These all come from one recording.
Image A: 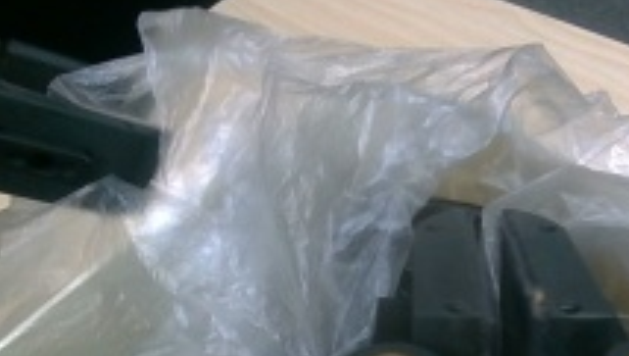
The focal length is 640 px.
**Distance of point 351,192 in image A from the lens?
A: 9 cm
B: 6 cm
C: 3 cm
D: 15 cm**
D

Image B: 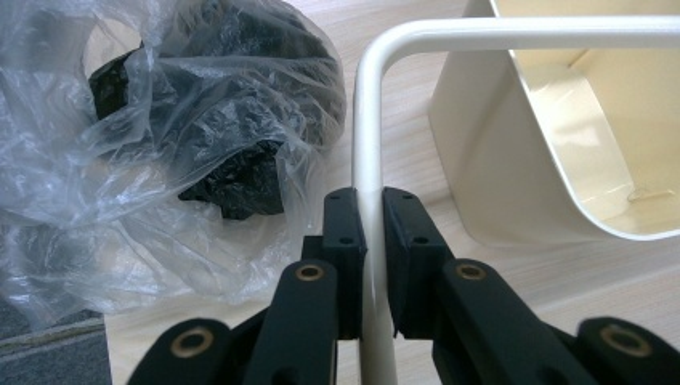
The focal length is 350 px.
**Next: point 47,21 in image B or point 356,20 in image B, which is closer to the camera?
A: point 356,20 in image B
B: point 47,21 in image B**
B

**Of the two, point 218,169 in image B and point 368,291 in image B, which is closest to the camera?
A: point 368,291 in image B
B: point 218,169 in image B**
A

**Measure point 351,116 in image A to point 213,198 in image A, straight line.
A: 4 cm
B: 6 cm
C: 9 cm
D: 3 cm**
A

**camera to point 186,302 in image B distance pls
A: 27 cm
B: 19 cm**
A

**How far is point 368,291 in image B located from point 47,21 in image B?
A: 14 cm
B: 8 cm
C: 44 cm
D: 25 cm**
A

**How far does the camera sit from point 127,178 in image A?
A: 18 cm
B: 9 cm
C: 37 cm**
A

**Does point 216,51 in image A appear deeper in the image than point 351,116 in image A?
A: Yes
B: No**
A

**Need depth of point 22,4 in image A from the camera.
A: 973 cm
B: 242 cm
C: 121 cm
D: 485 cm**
C

